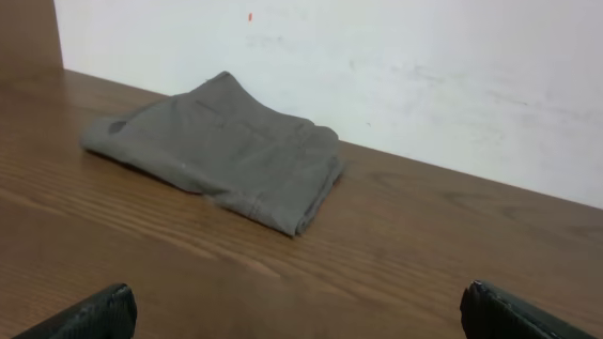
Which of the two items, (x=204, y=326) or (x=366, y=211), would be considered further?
(x=366, y=211)

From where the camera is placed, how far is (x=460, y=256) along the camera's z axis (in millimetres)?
401

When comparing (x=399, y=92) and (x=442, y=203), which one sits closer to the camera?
(x=442, y=203)

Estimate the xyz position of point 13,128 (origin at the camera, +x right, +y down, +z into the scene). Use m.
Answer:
(-0.372, -0.052, 0.443)

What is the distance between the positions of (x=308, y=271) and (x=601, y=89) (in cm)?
51.0

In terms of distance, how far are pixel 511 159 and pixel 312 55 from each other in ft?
1.216

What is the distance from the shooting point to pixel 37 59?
1.949 ft

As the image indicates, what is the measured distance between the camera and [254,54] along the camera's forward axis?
1.859 feet

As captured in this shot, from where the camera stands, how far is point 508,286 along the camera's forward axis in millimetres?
374

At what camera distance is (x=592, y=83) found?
0.505 m

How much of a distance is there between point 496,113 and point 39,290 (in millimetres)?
609

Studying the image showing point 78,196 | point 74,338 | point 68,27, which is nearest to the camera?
point 74,338

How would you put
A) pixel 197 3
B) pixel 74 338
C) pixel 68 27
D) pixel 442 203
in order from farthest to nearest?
pixel 68 27 > pixel 197 3 > pixel 442 203 > pixel 74 338

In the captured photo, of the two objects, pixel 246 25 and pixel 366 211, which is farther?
pixel 246 25

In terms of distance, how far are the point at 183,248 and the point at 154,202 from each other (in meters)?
0.078

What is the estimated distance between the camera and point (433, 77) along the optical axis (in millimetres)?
538

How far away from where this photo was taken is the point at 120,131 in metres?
0.408

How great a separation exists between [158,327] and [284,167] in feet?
0.771

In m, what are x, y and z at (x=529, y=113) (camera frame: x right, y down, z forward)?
(0.353, -0.086, 0.538)

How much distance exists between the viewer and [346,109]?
58.4 centimetres

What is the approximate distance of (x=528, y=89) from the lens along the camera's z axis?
0.522 m

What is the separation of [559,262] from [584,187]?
0.223 metres

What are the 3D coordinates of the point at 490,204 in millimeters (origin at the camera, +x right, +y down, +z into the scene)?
(287, 54, 526)
